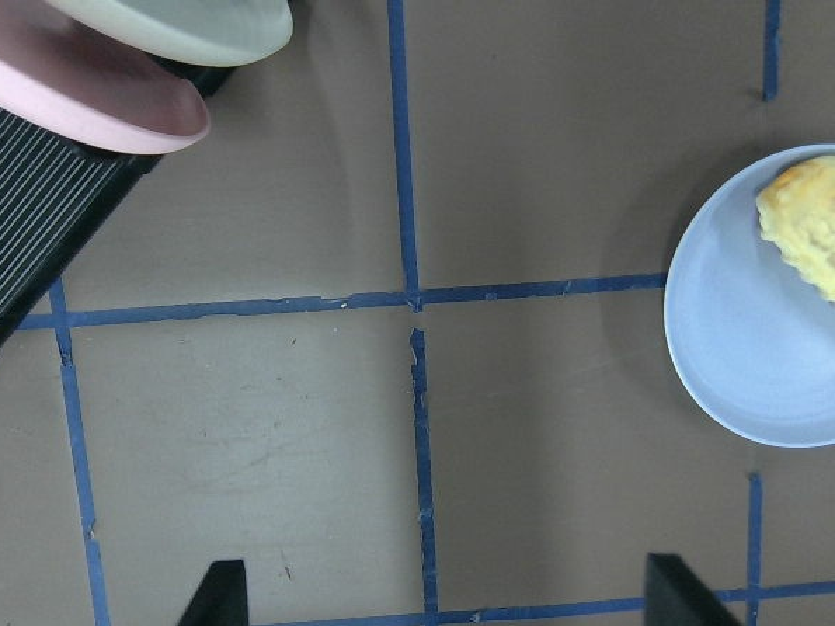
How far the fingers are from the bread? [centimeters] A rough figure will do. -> Roughly 37 cm.
